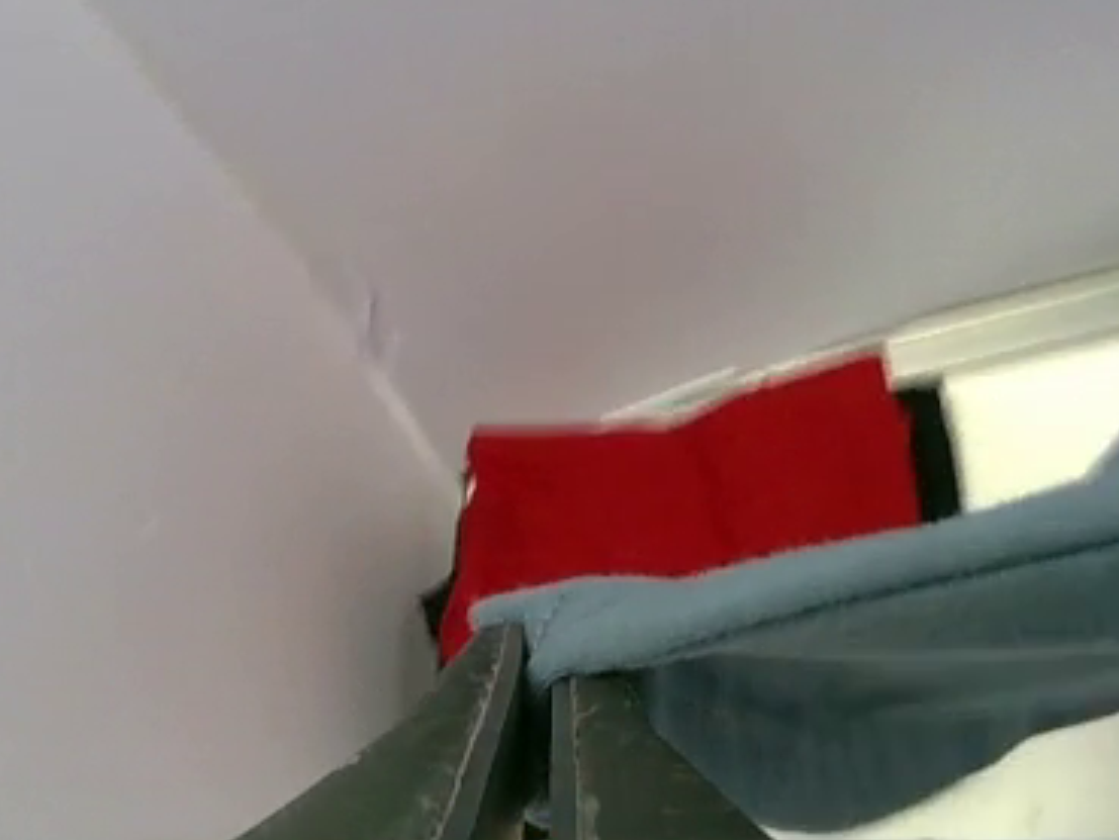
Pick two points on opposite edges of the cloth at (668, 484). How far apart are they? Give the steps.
Physical size ~ 25.8 cm
Edge pixels: (460, 544), (906, 416)
Size in the image = sqrt((906 - 460)**2 + (544 - 416)**2) = 464 px
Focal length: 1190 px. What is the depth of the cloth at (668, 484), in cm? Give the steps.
Distance from the camera = focal length * physical size / size in the image = 1190 * 25.8 / 464 = 66.2 cm
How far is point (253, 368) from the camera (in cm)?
66.5
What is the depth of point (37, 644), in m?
0.47
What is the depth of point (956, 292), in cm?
74.3
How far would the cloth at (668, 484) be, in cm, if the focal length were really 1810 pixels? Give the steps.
Distance from the camera = focal length * physical size / size in the image = 1810 * 25.8 / 464 = 100.6 cm
